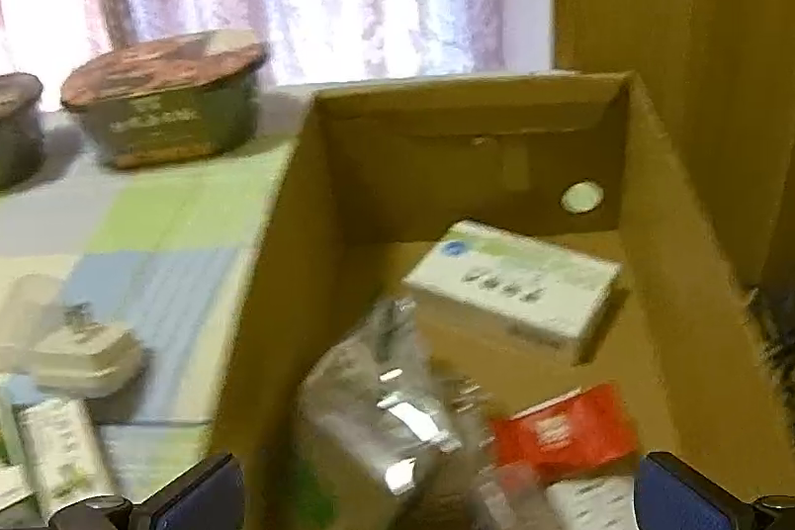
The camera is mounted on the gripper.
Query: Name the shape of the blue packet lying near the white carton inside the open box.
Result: That packet is red, and roughly rectangular.
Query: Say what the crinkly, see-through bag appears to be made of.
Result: Clear plastic
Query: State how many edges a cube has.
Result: A cube has twelve edges.
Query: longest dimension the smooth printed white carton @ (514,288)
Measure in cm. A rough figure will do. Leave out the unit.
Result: 13
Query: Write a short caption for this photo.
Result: An open box holding a few packaged items stands beside a checked tablecloth with tubs near a curtained window.
